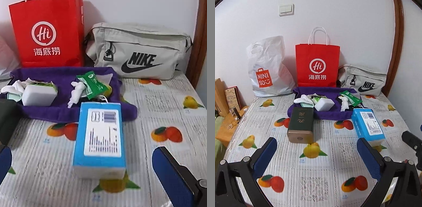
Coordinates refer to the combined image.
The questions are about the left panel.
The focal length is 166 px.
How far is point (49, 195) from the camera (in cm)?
25.9
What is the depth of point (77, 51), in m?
0.528
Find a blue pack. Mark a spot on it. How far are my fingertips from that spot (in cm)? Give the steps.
Where the fingertips would meet: pixel (83, 144), depth: about 12.9 cm
Blue pack: pixel (100, 136), depth: about 29.4 cm
Forward = object depth - fingertip depth = 29.4 - 12.9 = 16.5 cm
Right of the fingertips: about 3.2 cm
Down from the fingertips: about 3.1 cm
Distance = sqrt(forward^2 + right^2 + down^2) = sqrt(16.5^2 + 3.2^2 + 3.1^2) = 17.1 cm
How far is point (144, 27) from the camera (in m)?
0.498
